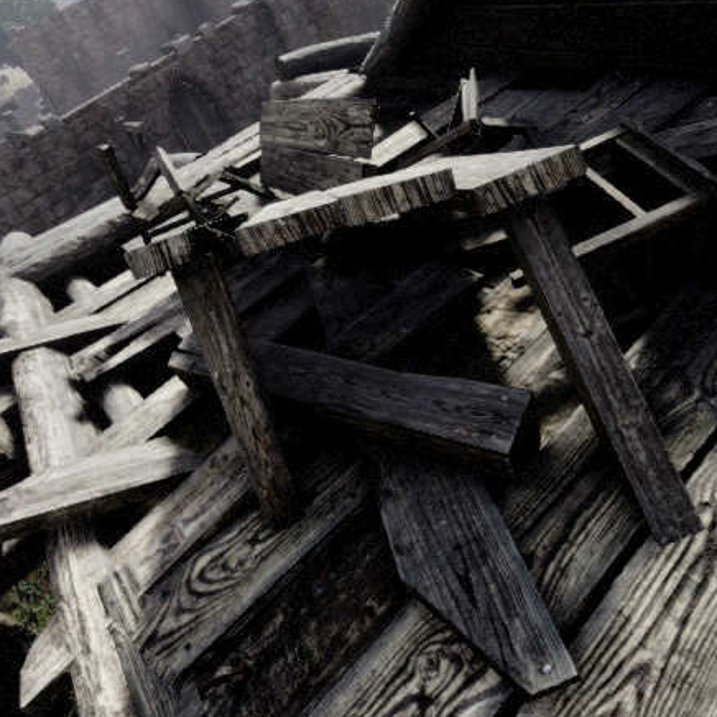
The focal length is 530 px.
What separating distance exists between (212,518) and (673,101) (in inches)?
139

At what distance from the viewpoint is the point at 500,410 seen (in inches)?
70.9

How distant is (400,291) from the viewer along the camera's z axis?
8.89ft

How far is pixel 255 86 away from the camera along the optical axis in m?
17.2

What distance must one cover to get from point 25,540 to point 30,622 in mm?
8781

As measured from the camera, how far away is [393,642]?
5.45 ft

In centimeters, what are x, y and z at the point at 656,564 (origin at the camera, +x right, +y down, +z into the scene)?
(84, 58, 152)

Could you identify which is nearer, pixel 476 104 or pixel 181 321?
pixel 476 104

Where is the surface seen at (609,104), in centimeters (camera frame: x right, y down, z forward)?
(169, -172, 339)

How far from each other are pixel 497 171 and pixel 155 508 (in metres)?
2.04

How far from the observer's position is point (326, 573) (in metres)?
1.95

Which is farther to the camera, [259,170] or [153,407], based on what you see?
[259,170]

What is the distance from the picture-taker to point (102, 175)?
613 inches

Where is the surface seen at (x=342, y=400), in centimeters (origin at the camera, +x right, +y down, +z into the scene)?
(-6, 16, 211)

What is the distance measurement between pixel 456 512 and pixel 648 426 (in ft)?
2.17

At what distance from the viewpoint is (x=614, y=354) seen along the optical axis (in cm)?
161

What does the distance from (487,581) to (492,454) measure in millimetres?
373

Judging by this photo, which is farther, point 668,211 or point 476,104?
point 476,104

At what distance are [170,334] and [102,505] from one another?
4.29 feet

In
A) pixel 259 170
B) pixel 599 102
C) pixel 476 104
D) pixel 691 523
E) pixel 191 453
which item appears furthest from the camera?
pixel 259 170

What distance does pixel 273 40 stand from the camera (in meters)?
17.0

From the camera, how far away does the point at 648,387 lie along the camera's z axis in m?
1.83

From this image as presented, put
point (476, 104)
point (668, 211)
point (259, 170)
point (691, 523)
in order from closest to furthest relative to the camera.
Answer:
point (691, 523) → point (668, 211) → point (476, 104) → point (259, 170)
